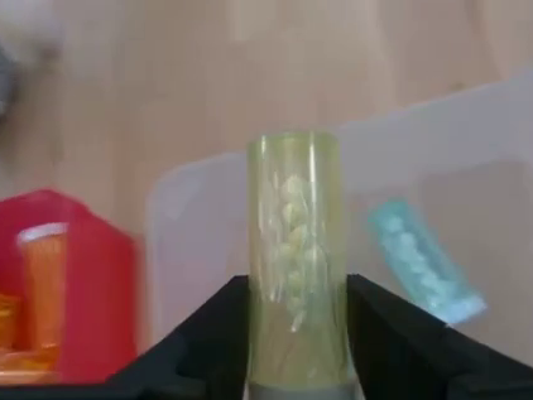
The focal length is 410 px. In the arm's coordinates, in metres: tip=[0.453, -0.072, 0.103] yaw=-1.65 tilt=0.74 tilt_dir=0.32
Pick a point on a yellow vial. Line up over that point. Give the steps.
Yellow vial: pixel (296, 280)
Going straight down, the gripper lands at: (305, 296)
Error right in the picture ≈ 0.003 m
Error up in the picture ≈ 0.000 m
Picture right, in the arm's axes = (cos(yaw), sin(yaw)) = (cos(-1.65), sin(-1.65)) = (-0.079, -0.997)
Picture up, in the arm's axes = (-sin(yaw), cos(yaw)) = (0.997, -0.079)
Move = error right × picture right + error up × picture up = 0.003 × (-0.079, -0.997) + 0.000 × (0.997, -0.079) = (0.000, -0.003) m
Target = tip + move = (0.453, -0.072) + (0.000, -0.003) = (0.453, -0.075) m
Length of the move = √(0.000² + (-0.003)²) = 0.003 m
Lined up before moving (within 0.02 m)? 0.003 < 0.02, so yes
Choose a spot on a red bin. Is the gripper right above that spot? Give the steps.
Red bin: pixel (90, 258)
Going straight down, the gripper lands at: (305, 296)
Error right in the picture ≈ -0.127 m
Error up in the picture ≈ 0.033 m
Picture right, in the arm's axes = (cos(yaw), sin(yaw)) = (cos(-1.65), sin(-1.65)) = (-0.079, -0.997)
Picture up, in the arm's axes = (-sin(yaw), cos(yaw)) = (0.997, -0.079)
Move = error right × picture right + error up × picture up = -0.127 × (-0.079, -0.997) + 0.033 × (0.997, -0.079) = (0.043, 0.124) m
Target = tip + move = (0.453, -0.072) + (0.043, 0.124) = (0.496, 0.052) m
Length of the move = √(0.043² + 0.124²) = 0.131 m
Lined up (within 0.02 m)? 0.131 ≥ 0.02, so no
